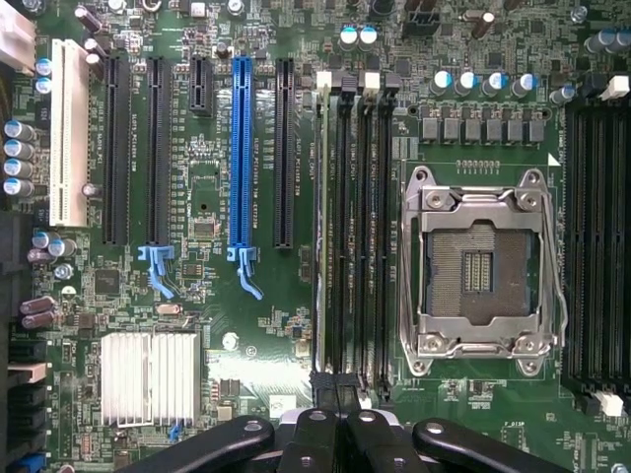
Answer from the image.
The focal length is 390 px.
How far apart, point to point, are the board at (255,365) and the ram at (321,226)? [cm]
The real-world distance between the board at (255,365) and the ram at (321,226) is approximately 7.9 centimetres.
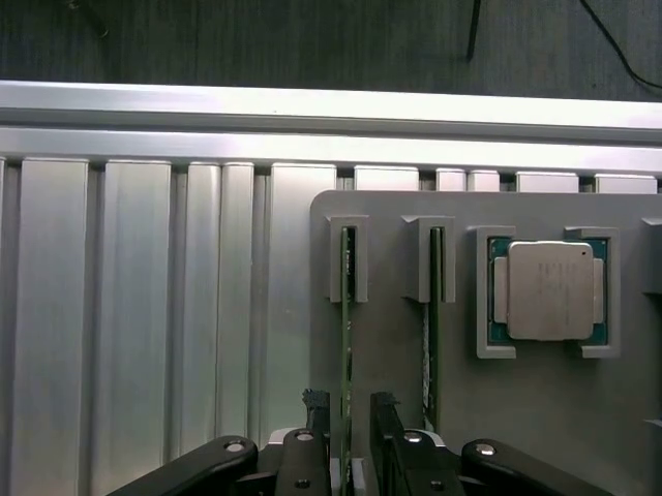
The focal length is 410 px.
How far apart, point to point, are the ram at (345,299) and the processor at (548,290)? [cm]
The real-world distance between the ram at (345,299) and the processor at (548,290) is approximately 8.9 centimetres.
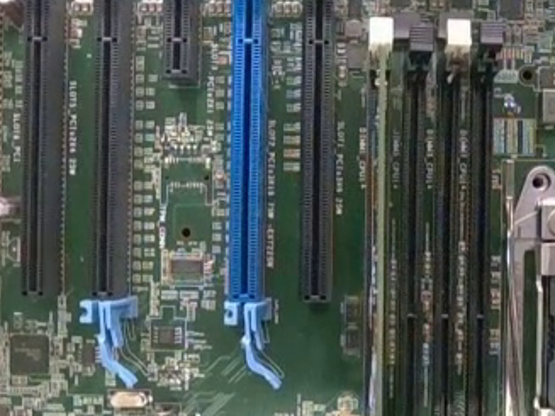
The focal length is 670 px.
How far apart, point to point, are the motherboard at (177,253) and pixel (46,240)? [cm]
The real-world distance between the motherboard at (177,253) and pixel (46,240) is approximately 3.8 centimetres.
